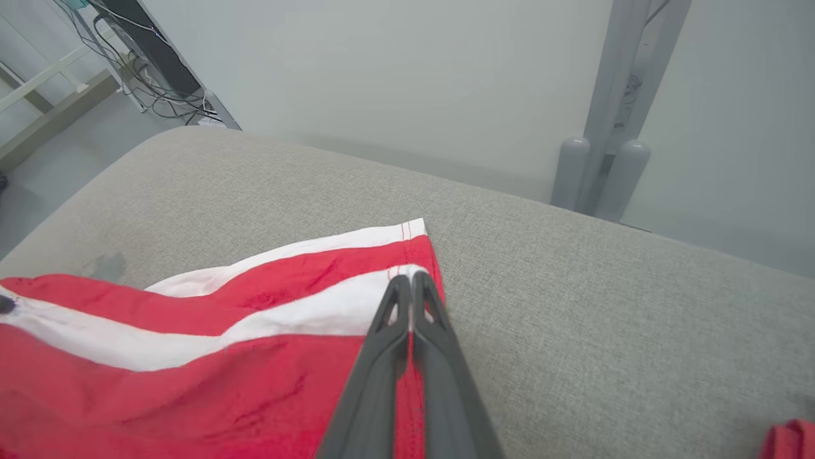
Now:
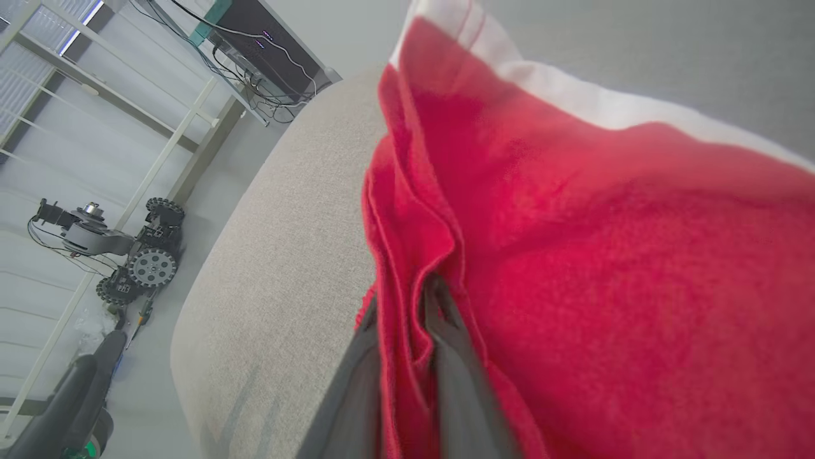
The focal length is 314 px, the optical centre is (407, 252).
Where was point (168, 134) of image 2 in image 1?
[15, 85]
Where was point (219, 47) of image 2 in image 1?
[103, 17]
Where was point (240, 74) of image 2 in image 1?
[122, 52]
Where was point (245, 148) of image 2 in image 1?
[110, 127]
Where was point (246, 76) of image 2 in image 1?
[129, 56]
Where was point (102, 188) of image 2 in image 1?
out of view
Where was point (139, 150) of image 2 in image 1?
out of view
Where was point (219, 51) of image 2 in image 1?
[102, 21]
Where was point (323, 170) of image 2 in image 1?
[121, 228]
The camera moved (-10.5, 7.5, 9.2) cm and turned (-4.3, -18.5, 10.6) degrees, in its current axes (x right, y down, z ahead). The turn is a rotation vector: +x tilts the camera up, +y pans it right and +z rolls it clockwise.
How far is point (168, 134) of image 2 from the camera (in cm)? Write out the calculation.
Match in image 1: (15, 85)
Lens distortion: too large to triangulate
Depth by eye: about 177.9 cm
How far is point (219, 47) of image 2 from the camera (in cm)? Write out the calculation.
Match in image 1: (103, 17)
Lens distortion: too large to triangulate
Depth by eye: about 122.7 cm
